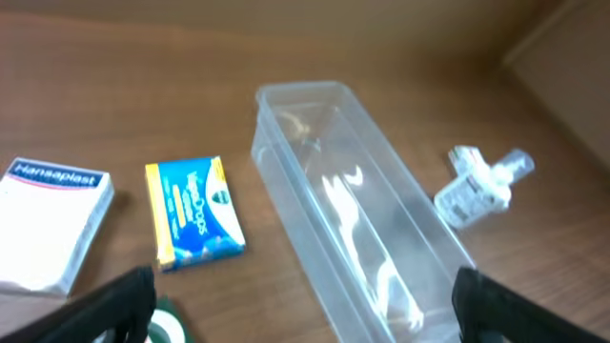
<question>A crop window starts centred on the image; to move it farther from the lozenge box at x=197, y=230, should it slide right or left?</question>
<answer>right</answer>
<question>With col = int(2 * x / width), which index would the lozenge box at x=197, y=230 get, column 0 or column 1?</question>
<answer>column 0</answer>
